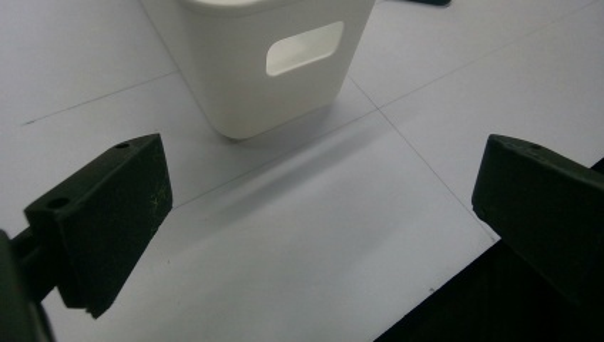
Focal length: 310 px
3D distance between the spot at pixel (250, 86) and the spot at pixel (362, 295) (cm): 12
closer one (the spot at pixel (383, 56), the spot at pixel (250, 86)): spot at pixel (250, 86)
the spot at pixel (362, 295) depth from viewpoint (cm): 15
